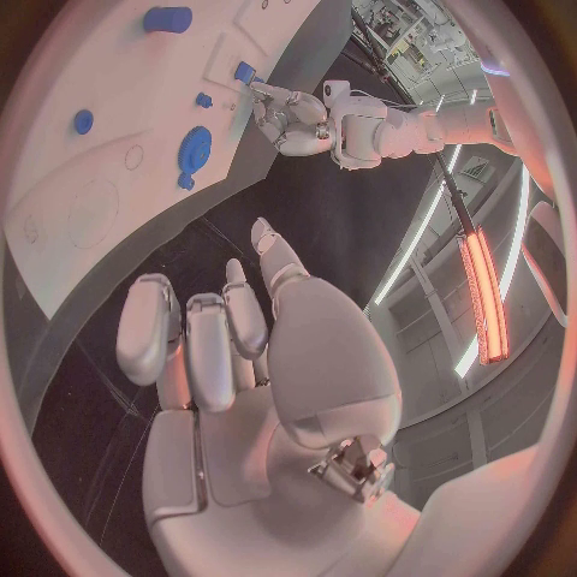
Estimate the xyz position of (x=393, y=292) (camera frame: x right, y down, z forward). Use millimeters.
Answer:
(2195, 72, 2777)

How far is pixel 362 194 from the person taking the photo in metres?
0.97

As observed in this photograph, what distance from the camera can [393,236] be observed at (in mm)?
1115

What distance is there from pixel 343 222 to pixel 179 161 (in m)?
1.07

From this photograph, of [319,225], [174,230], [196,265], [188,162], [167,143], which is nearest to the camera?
[167,143]

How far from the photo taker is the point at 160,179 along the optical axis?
0.16 meters

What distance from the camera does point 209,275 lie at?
0.82m

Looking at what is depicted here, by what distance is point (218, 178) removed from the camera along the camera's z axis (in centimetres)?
32.4

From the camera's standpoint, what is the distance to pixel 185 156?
16.9cm

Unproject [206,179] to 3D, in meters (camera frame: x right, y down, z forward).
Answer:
(-0.156, -0.176, 0.278)

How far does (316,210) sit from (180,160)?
0.96 m

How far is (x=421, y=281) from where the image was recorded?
2030mm

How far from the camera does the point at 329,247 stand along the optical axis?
113.1cm

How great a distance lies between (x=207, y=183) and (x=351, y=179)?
97.6 centimetres

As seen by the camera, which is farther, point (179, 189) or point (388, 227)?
point (388, 227)

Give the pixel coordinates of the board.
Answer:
[108,180]

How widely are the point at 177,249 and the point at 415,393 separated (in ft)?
10.60

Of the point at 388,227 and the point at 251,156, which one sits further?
the point at 388,227
